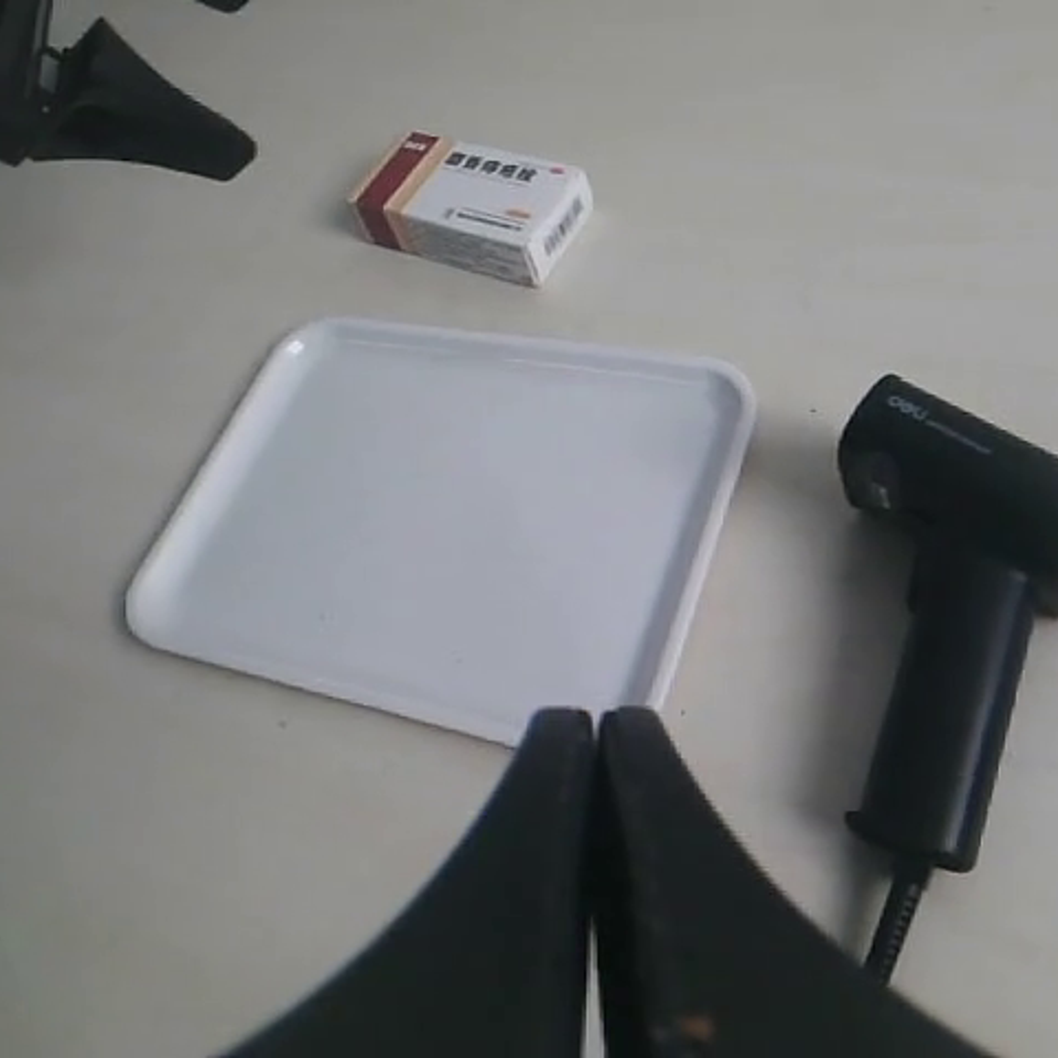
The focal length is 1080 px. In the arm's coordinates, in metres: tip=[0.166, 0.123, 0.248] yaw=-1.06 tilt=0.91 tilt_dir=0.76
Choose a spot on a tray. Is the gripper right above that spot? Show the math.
Tray: pixel (441, 519)
Where the gripper would land: (832, 999)
Offset right in the image ≈ -0.155 m
Offset up in the image ≈ 0.198 m
Image right, in the arm's axes = (cos(yaw), sin(yaw)) = (cos(-1.06), sin(-1.06)) = (0.489, -0.872)
Image up, in the arm's axes = (-sin(yaw), cos(yaw)) = (0.872, 0.489)
Move = offset right × image right + offset up × image up = -0.155 × (0.489, -0.872) + 0.198 × (0.872, 0.489) = (0.097, 0.232) m
Target = tip + move = (0.166, 0.123) + (0.097, 0.232) = (0.263, 0.355) m
Distance to move = √(0.097² + 0.232²) = 0.251 m
Lined up (within 0.02 m)? 0.251 ≥ 0.02, so no
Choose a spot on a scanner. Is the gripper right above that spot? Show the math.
Scanner: pixel (979, 598)
Where the gripper would land: (832, 999)
Offset right in the image ≈ 0.063 m
Offset up in the image ≈ 0.118 m
Image right, in the arm's axes = (cos(yaw), sin(yaw)) = (cos(-1.06), sin(-1.06)) = (0.489, -0.872)
Image up, in the arm's axes = (-sin(yaw), cos(yaw)) = (0.872, 0.489)
Move = offset right × image right + offset up × image up = 0.063 × (0.489, -0.872) + 0.118 × (0.872, 0.489) = (0.134, 0.003) m
Target = tip + move = (0.166, 0.123) + (0.134, 0.003) = (0.300, 0.126) m
Distance to move = √(0.134² + 0.003²) = 0.134 m
Lined up (within 0.02 m)? 0.134 ≥ 0.02, so no
